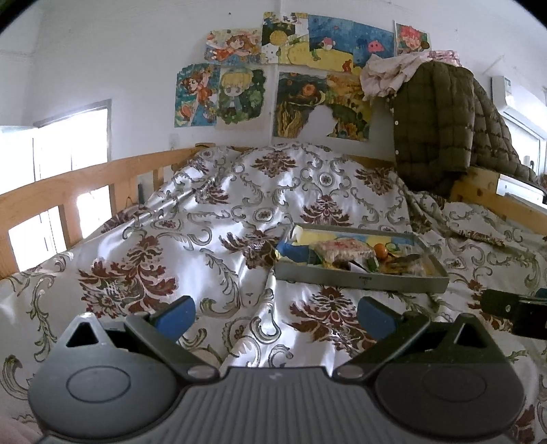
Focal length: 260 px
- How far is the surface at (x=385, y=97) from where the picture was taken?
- About 106.1 centimeters.
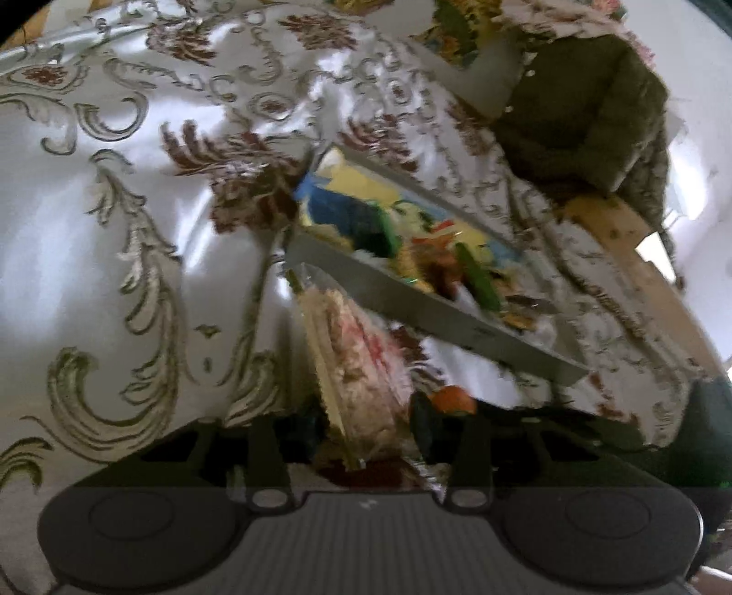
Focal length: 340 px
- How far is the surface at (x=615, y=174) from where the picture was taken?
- About 60.7 centimeters.
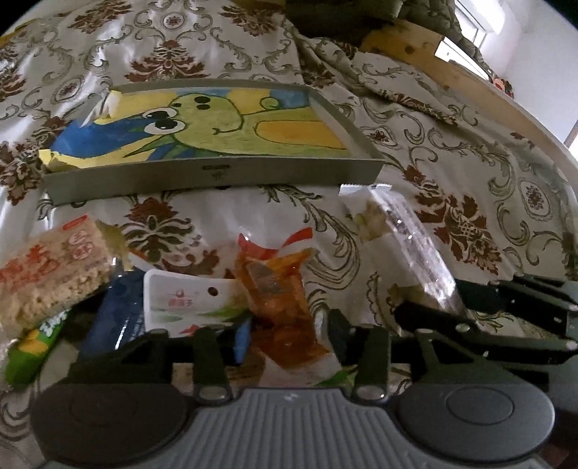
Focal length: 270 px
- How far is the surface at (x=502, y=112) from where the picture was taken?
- About 35.4 centimeters.
